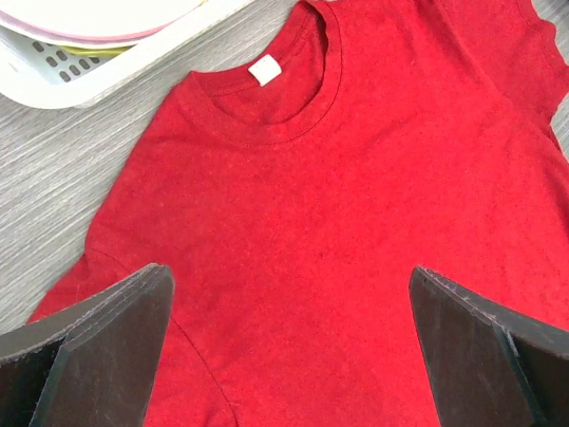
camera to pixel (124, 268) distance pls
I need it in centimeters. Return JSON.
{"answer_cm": 33.4}
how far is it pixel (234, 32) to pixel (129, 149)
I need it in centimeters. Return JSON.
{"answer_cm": 15.5}
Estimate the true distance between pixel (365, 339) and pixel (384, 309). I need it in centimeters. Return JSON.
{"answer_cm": 3.5}
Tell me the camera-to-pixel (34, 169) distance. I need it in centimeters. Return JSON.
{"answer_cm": 33.6}
